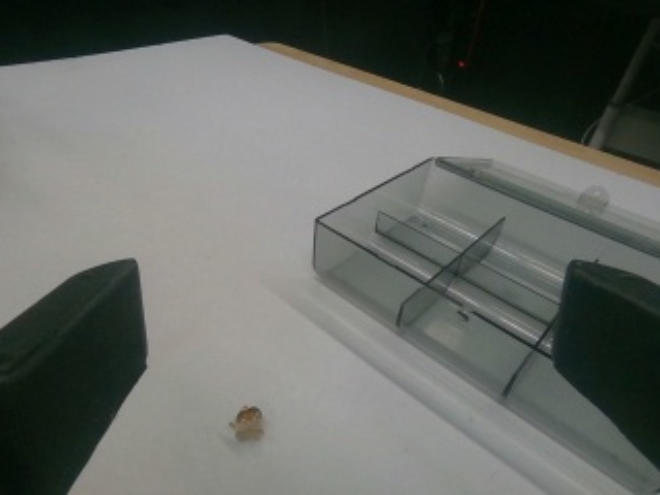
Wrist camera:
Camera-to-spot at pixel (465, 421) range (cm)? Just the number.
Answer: 20.4
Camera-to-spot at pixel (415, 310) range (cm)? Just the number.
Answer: 21.9
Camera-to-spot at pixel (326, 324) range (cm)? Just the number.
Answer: 24.1
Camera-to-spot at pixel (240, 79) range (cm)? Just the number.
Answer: 56.2
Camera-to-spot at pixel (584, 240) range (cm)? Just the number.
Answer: 27.4
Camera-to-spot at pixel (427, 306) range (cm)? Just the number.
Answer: 21.1
